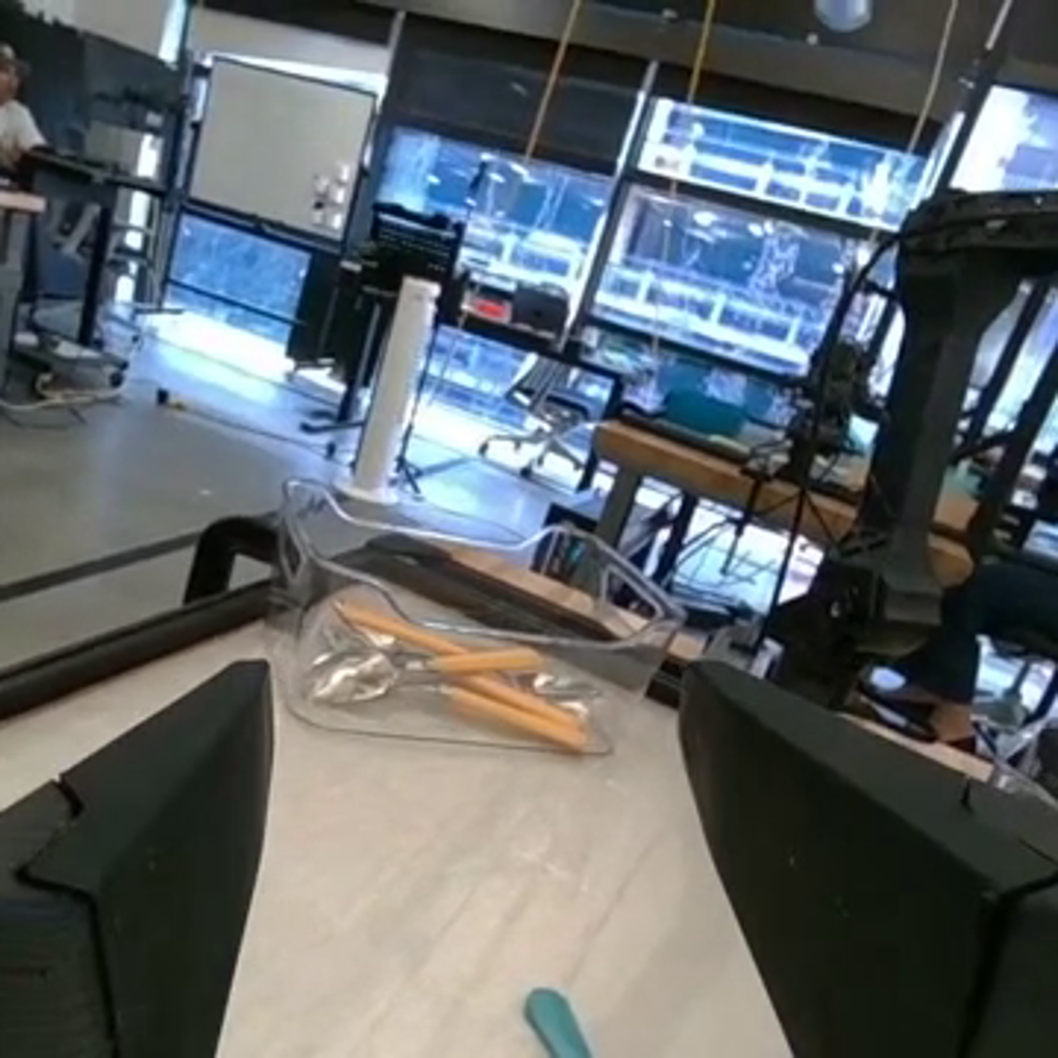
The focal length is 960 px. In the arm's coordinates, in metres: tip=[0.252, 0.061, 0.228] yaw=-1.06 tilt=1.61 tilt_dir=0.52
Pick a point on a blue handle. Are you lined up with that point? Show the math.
Blue handle: at (548, 1009)
Going straight down, the gripper lands: below the picture
Offset right in the picture ≈ 0.126 m
Offset up in the picture ≈ 0.224 m
Picture right, in the arm's axes = (cos(yaw), sin(yaw)) = (cos(-1.06), sin(-1.06)) = (0.489, -0.872)
Picture up, in the arm's axes = (-sin(yaw), cos(yaw)) = (0.872, 0.489)
Move = offset right · picture right + offset up · picture up = 0.126 · (0.489, -0.872) + 0.224 · (0.872, 0.489) = (0.257, 0.000) m
Goal = tip + move = (0.252, 0.061) + (0.257, 0.000) = (0.509, 0.061) m
Distance to move = √(0.257² + 0.000²) = 0.257 m
Lined up (within 0.02 m)? 0.257 ≥ 0.02, so no
